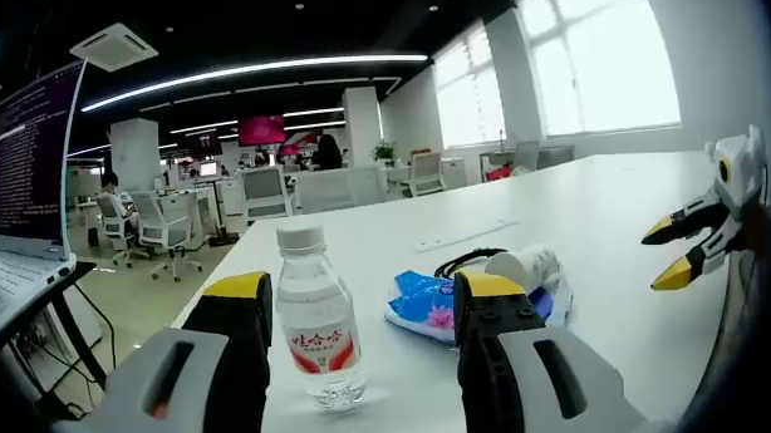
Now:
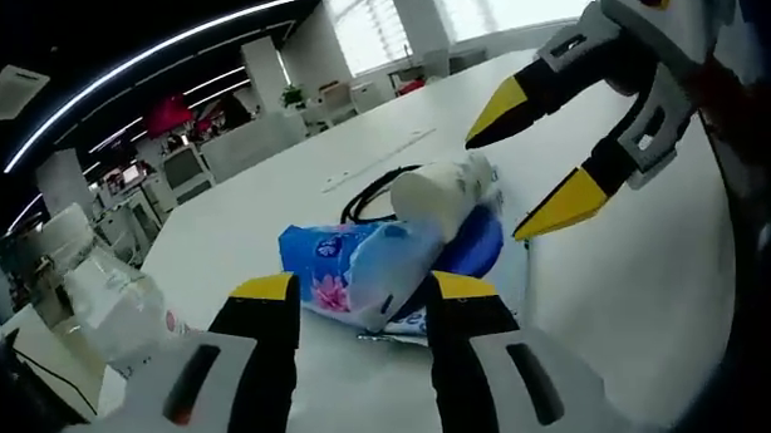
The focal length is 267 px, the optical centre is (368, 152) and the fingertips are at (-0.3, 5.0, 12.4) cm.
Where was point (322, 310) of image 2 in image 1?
[425, 328]
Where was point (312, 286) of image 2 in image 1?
[430, 310]
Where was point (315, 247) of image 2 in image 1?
[438, 287]
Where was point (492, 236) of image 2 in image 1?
[545, 307]
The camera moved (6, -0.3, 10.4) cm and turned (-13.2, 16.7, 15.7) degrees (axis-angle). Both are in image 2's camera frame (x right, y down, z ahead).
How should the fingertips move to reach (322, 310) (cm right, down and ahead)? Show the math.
Match in image 1: (425, 328)
Lens distortion: too large to triangulate
Depth by eye ≈ 16.0 cm
Right of the camera ≈ -3.2 cm
Down from the camera ≈ 10.9 cm
Offset = (right, down, depth) - fingertips = (-3.2, 10.9, 16.0) - (-0.3, 5.0, 12.4) = (-2.9, 5.9, 3.6) cm
Between the fingers? no
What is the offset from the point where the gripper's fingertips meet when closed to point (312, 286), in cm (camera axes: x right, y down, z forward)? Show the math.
Match in image 1: (430, 310)
Lens distortion: too large to triangulate
Depth by eye ≈ 16.4 cm
Right of the camera ≈ -3.9 cm
Down from the camera ≈ 9.2 cm
Offset = (right, down, depth) - fingertips = (-3.9, 9.2, 16.4) - (-0.3, 5.0, 12.4) = (-3.6, 4.2, 4.0) cm
Between the fingers? no
